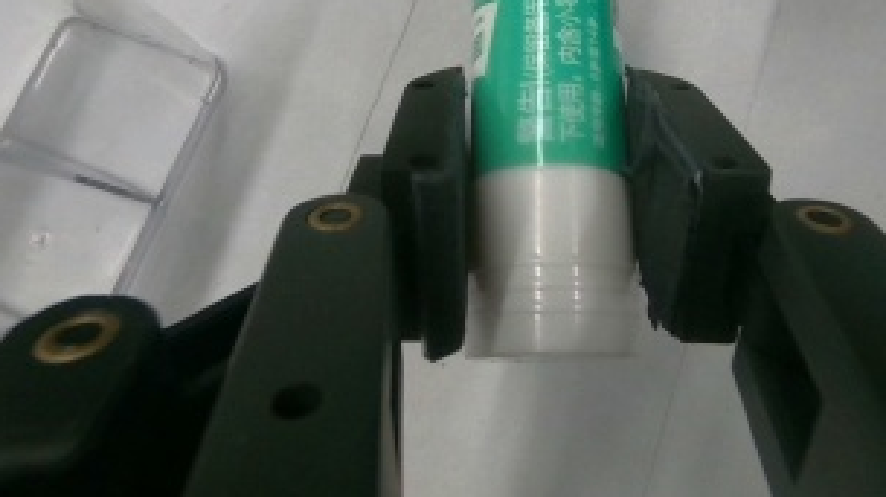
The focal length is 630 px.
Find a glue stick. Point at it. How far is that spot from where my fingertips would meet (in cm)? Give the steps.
Where the fingertips would meet: pixel (530, 156), depth ≈ 10.8 cm
Glue stick: pixel (550, 306), depth ≈ 8.0 cm
Forward = object depth − fingertip depth = 8.0 − 10.8 = -2.8 cm
Right of the fingertips ≈ 0.1 cm
Down from the fingertips ≈ 2.0 cm
Total distance = √(forward² + right² + down²) = √((-2.8)² + 0.1² + 2.0²) = 3.4 cm
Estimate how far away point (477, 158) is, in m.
0.088
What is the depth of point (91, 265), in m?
0.165
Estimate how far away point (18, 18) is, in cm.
18.5
